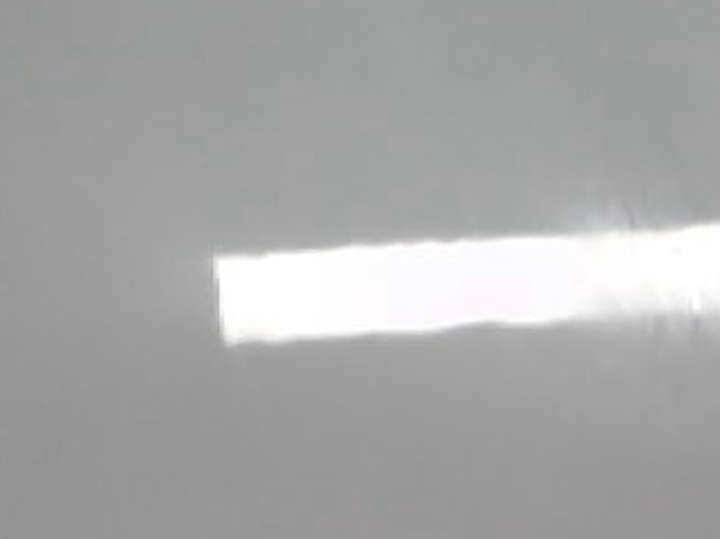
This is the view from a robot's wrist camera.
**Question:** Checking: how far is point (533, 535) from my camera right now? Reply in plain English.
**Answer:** Roughly 25.3 centimetres.

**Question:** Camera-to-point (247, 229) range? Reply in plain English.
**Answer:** Approximately 30.1 centimetres.

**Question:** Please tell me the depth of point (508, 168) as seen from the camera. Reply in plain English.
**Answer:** The camera is 30.6 centimetres from point (508, 168).

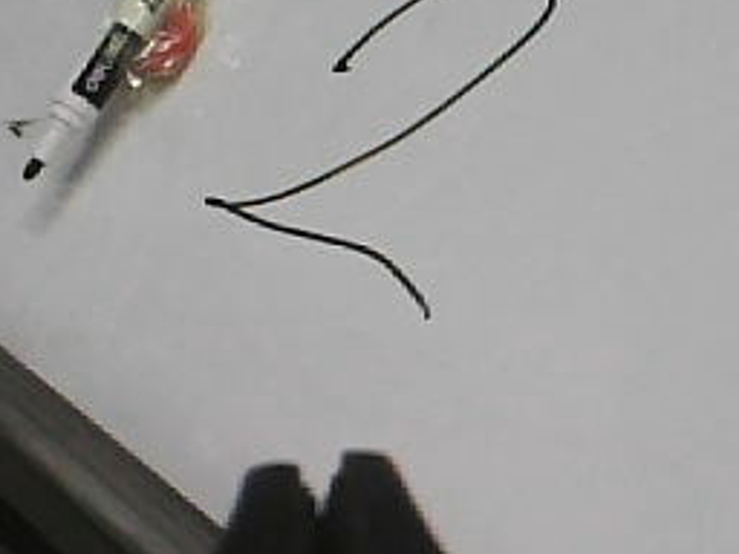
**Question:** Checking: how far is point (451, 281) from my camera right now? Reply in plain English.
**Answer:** Roughly 37.7 centimetres.

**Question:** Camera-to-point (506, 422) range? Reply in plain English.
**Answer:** Approximately 34.9 centimetres.

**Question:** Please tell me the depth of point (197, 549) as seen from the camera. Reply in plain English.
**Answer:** The camera is 37.2 centimetres from point (197, 549).

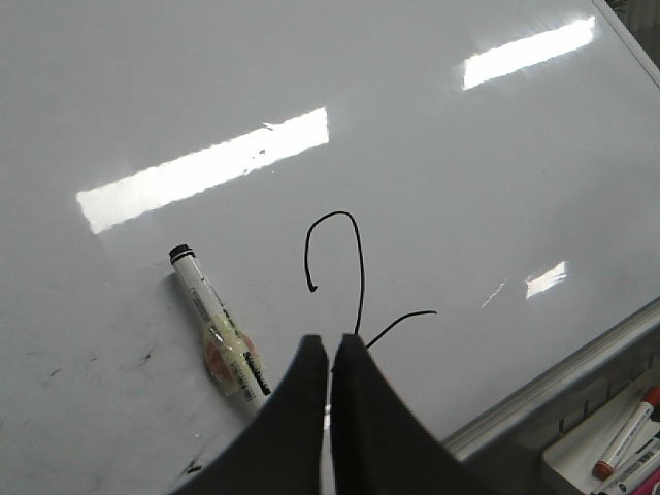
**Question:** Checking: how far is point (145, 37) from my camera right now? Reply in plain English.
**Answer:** Roughly 38.7 centimetres.

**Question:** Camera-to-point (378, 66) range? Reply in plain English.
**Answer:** Approximately 44.8 centimetres.

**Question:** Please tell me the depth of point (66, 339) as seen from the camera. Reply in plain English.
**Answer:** The camera is 29.3 centimetres from point (66, 339).

